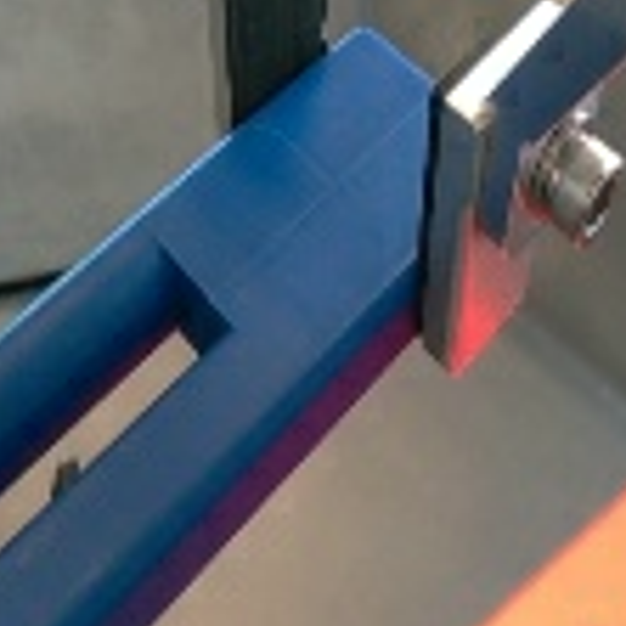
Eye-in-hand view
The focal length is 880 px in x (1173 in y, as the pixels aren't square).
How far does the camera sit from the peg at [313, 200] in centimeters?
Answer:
13.6
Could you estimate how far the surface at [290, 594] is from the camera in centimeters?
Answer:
34.7
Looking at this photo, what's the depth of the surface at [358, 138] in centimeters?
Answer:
14.1
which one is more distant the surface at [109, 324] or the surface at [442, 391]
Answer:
surface at [442, 391]
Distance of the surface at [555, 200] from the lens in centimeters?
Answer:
11.5
